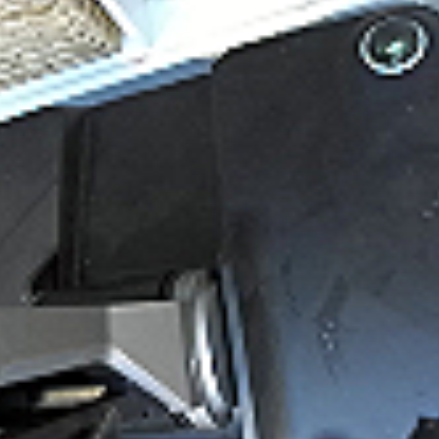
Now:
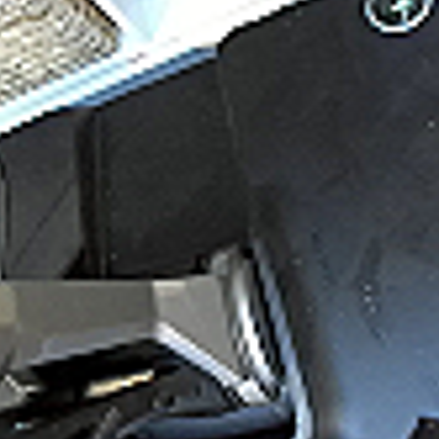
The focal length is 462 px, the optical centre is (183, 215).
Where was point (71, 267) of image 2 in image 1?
[44, 267]
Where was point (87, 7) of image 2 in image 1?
[92, 6]
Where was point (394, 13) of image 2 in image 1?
[387, 54]
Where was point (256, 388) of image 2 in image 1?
[204, 414]
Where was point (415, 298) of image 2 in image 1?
[373, 341]
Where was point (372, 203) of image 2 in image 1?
[344, 241]
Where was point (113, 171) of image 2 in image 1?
[98, 176]
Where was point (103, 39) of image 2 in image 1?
[104, 40]
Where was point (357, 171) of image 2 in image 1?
[332, 207]
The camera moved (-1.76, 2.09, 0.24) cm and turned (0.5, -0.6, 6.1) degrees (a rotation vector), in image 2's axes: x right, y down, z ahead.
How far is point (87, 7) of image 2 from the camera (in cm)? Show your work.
Match in image 1: (92, 6)
Lens distortion: small
With the camera's turn undone = (92, 6) rotated by (-0.5, 0.6, -6.1) degrees = (76, 22)
Disparity in y = 22 − 7 = 15 px
Pixels from centre = 22 − 215 = -193 px
Depth = (focal length × move down − pixels from centre × move ahead) ÷ disparity = (462 × 2.09 − (-193) × 0.24) ÷ 15 = (965.58 − (-46.32)) ÷ 15 = 1011.9 ÷ 15 = 67.5 cm
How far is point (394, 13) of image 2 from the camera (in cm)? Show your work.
Match in image 1: (387, 54)
Lens distortion: small
With the camera's turn undone = (387, 54) rotated by (-0.5, 0.6, -6.1) degrees = (374, 37)
Disparity in y = 37 − 13 = 24 px
Pixels from centre = 37 − 215 = -178 px
Depth = (focal length × move down − pixels from centre × move ahead) ÷ disparity = (462 × 2.09 − (-178) × 0.24) ÷ 24 = (965.58 − (-42.72)) ÷ 24 = 1008.3 ÷ 24 = 42.0 cm
